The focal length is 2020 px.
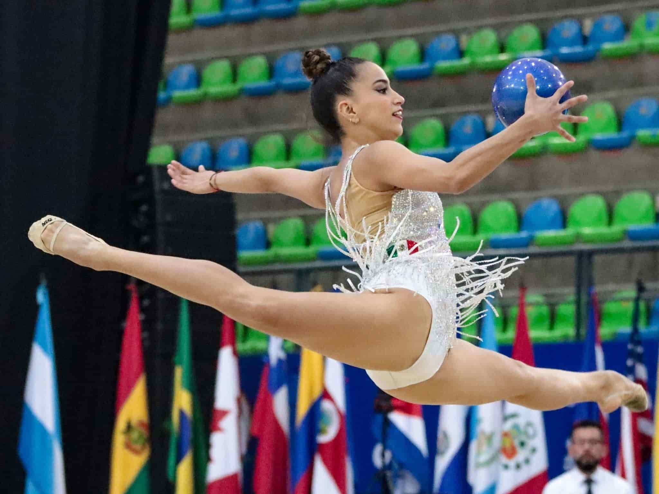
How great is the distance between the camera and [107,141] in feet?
41.3

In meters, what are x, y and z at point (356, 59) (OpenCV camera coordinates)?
(0.09, -0.63, 6.78)

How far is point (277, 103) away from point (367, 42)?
116 cm

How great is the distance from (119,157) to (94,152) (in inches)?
10.3

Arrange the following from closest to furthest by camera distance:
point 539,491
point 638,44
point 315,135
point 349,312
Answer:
point 349,312, point 315,135, point 539,491, point 638,44

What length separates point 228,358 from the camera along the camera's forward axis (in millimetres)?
12023

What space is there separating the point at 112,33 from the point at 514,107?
6.71 m

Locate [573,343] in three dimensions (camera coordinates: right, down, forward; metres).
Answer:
(1.40, 0.55, 11.59)

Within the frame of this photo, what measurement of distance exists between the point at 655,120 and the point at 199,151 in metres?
4.79

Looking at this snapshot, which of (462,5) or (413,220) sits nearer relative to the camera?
(413,220)

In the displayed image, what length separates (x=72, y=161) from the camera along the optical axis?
12187 millimetres

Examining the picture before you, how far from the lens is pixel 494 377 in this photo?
6711 millimetres

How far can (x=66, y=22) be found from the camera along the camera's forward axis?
12.2m

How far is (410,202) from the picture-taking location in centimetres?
659

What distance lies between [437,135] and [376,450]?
4.57m

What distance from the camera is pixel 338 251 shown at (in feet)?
53.2

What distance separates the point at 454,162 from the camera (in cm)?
573

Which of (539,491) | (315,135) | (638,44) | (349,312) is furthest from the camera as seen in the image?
(638,44)

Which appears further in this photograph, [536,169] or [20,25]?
[536,169]

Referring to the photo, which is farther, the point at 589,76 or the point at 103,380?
the point at 589,76

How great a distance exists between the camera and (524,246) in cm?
1446

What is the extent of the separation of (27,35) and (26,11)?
0.15 m

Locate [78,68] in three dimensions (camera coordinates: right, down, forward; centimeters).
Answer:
(-153, -109, 1229)
